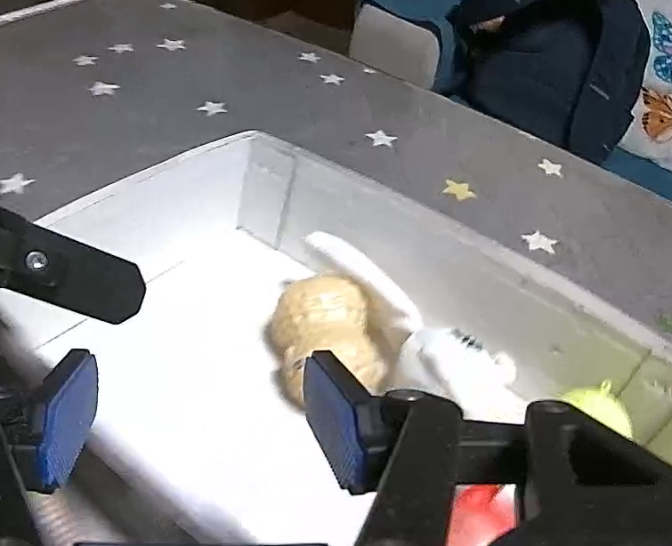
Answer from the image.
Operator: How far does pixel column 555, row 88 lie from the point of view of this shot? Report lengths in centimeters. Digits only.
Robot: 123
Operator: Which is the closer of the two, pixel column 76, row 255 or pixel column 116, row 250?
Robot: pixel column 76, row 255
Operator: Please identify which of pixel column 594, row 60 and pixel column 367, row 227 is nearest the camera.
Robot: pixel column 367, row 227
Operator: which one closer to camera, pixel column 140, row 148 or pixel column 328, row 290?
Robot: pixel column 328, row 290
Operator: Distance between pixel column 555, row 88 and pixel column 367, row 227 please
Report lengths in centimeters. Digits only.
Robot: 103
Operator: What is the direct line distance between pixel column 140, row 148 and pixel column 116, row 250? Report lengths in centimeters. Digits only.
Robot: 17
